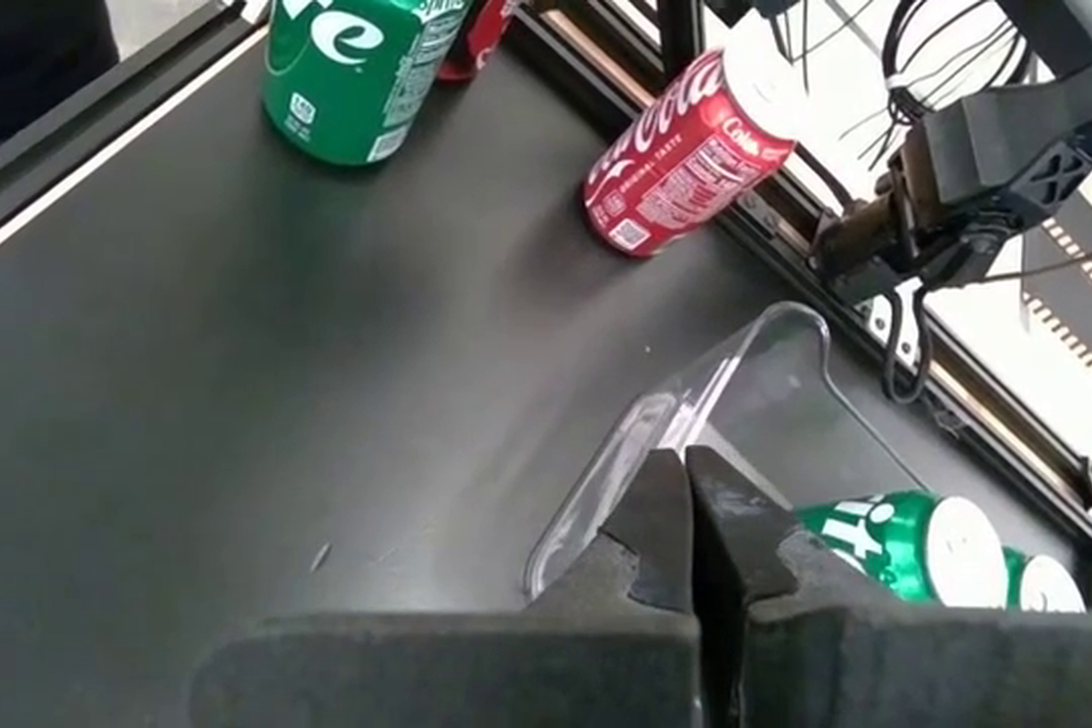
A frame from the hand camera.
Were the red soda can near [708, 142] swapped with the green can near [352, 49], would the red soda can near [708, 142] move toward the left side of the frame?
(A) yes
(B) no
(A) yes
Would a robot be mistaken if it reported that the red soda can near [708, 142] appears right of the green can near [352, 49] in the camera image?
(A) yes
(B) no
(B) no
